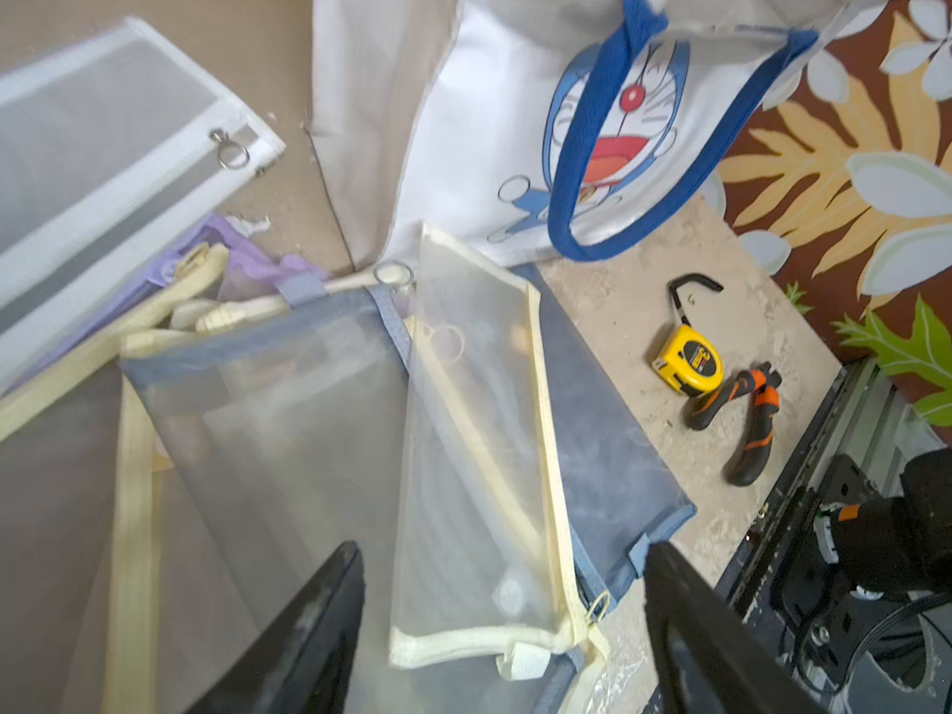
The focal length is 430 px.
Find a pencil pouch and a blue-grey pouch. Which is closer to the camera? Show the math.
Pencil pouch: at (472, 444), depth ≈ 25.5 cm
Blue-grey pouch: at (606, 457), depth ≈ 32.6 cm
Compare the depths: 25.5 < 32.6
Answer: pencil pouch
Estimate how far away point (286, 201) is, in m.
0.316
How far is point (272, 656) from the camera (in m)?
0.064
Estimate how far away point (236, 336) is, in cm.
19.8
